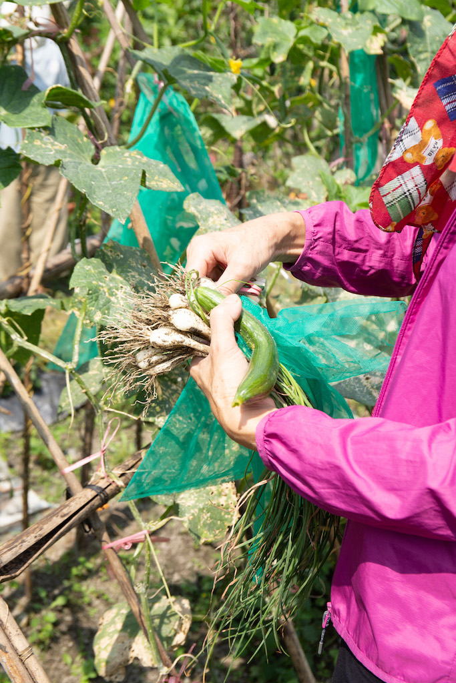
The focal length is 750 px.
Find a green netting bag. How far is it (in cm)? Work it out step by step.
Position in the image: (312, 367)
Opposite edges: (123, 500), (402, 301)
Apparent size = √((402 - 123)² + (500 - 301)²) = 343 px
Actual size ≈ 42.2 cm
Depth = focal length × actual size / apparent size = 750 × 42.2 / 343 = 92.3 cm
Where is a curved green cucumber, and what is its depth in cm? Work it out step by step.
Position in the image: (255, 343)
Opposite edges: (207, 287), (270, 391)
Apparent size = √((270 - 207)² + (391 - 287)²) = 122 px
Actual size ≈ 12.5 cm
Depth = focal length × actual size / apparent size = 750 × 12.5 / 122 = 76.8 cm
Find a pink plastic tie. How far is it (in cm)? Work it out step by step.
Position in the image: (133, 539)
Opposite edges: (102, 545), (168, 538)
Apparent size = √((168 - 102)² + (545 - 538)²) = 66 px
Actual size ≈ 9.6 cm
Depth = focal length × actual size / apparent size = 750 × 9.6 / 66 = 109.1 cm
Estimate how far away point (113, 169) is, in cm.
98.3
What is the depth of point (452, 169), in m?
0.771
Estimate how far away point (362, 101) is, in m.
1.456
